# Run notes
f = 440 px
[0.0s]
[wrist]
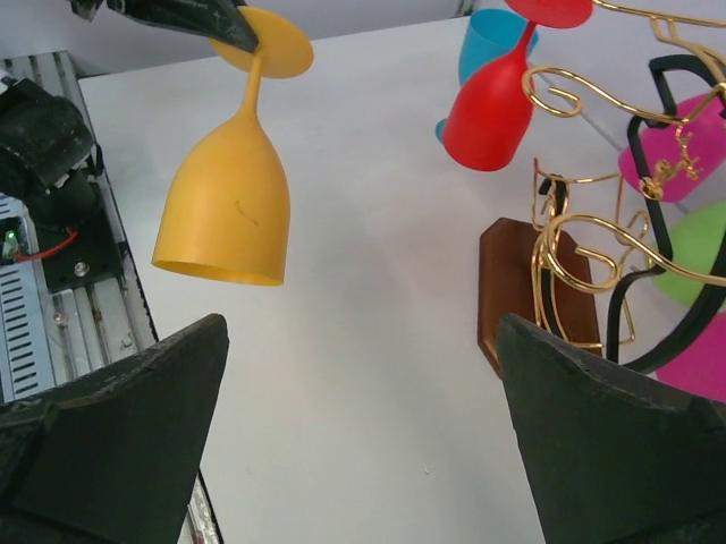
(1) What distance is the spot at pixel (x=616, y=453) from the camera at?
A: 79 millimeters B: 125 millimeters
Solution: A
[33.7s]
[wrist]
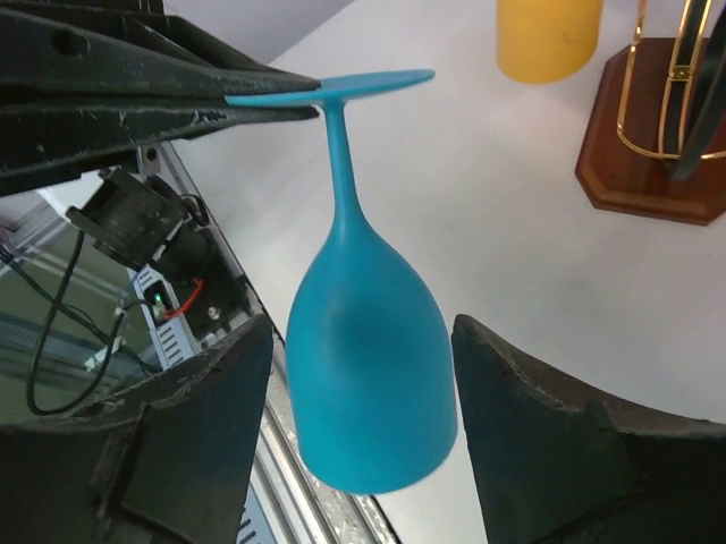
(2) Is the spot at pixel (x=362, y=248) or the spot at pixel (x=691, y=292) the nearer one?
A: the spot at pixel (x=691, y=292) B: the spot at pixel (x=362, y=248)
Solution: B
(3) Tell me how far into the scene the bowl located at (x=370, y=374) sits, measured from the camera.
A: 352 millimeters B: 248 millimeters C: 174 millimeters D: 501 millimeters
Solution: C
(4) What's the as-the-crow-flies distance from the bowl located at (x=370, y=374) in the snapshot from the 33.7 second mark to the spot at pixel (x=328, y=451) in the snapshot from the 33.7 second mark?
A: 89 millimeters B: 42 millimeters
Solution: B
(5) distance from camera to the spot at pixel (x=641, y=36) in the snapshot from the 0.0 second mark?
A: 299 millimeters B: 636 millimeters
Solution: B
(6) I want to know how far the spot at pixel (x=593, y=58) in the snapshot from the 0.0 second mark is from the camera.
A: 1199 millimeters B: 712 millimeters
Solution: B
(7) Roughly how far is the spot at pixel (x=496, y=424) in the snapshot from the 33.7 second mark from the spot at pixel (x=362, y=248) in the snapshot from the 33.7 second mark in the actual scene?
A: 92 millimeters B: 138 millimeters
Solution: A
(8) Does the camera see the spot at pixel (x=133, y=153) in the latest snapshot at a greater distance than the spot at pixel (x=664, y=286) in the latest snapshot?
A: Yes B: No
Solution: B
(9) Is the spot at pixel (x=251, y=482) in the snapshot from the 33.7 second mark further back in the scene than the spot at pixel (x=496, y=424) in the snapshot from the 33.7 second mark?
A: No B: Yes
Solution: B
